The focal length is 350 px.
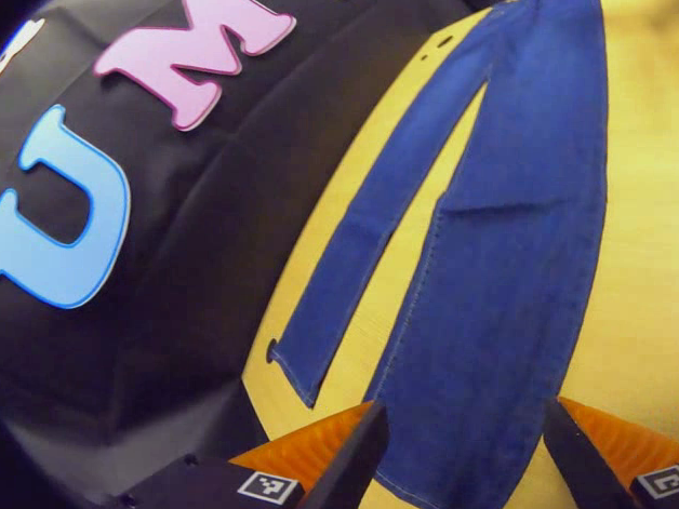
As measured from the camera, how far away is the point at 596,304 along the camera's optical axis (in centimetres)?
18.6

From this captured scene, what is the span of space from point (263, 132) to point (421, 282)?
485 mm

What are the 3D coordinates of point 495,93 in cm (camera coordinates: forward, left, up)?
(40.1, -20.1, 26.2)

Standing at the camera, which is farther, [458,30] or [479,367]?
[458,30]

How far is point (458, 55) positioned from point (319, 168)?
40.8 cm

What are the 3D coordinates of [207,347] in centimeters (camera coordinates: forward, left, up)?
(67.5, 29.4, -21.2)

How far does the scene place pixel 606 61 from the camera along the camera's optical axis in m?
0.26

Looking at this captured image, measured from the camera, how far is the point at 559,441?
0.313 ft

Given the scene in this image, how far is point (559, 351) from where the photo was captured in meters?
0.19

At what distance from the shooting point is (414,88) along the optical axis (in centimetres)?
68.0

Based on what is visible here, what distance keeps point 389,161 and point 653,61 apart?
43.9cm

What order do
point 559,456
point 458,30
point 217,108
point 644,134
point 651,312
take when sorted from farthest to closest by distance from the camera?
point 458,30 → point 217,108 → point 644,134 → point 651,312 → point 559,456

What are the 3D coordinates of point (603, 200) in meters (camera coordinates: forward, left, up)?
(0.209, -0.203, 0.050)

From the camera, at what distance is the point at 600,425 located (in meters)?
0.09

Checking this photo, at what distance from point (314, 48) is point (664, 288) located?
798 millimetres

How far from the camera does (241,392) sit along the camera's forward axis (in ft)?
2.41

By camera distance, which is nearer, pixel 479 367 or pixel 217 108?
pixel 479 367

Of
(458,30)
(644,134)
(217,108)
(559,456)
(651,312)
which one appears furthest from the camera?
(458,30)

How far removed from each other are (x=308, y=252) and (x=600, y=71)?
1.952 ft

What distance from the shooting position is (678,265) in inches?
5.55

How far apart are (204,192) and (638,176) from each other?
63.7 centimetres

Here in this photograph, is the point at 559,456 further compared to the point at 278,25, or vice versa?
the point at 278,25

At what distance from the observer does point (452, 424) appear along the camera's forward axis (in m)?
0.24
